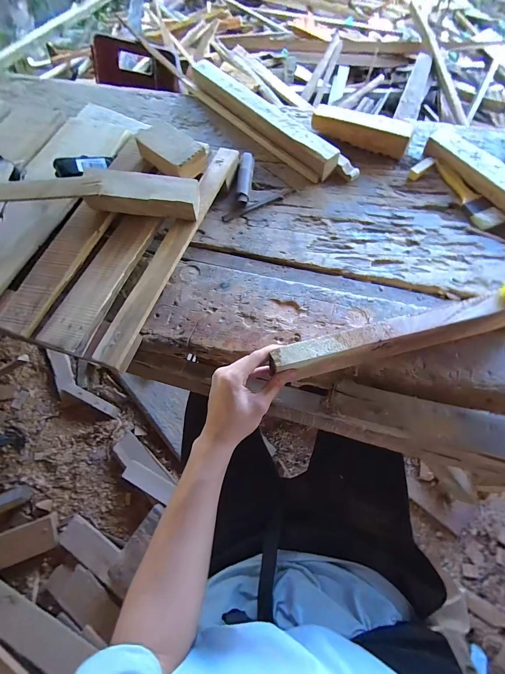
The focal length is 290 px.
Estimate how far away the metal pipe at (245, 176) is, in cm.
58.1
